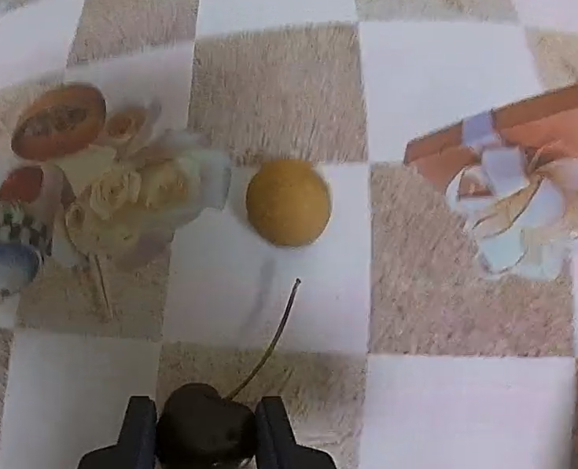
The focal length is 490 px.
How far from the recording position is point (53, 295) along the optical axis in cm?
16.5

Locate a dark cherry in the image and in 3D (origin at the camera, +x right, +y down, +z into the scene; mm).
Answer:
(204, 440), at (-20, 51, 110)

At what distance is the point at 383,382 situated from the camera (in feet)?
0.444

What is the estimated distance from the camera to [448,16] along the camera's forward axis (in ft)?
0.560

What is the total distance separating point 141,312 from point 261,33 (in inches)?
4.67

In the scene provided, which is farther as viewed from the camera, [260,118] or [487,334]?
[260,118]

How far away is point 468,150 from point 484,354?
0.066 meters

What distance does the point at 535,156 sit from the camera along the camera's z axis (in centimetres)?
14.8

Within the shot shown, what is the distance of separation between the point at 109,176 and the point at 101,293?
0.154ft

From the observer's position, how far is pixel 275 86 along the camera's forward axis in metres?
0.174

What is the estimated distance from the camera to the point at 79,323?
0.160 m

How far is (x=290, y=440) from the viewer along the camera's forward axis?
9.8 cm

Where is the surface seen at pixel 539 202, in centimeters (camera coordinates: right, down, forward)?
(8.3, -1.2, 14.3)

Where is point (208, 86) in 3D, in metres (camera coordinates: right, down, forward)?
(-0.029, -0.058, 0.181)

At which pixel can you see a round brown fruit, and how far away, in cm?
(287,202), 13.7 cm

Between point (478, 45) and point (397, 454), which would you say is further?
point (478, 45)

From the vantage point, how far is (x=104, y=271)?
6.47 inches

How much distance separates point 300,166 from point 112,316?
8.2 centimetres

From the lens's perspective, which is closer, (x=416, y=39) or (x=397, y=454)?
(x=397, y=454)
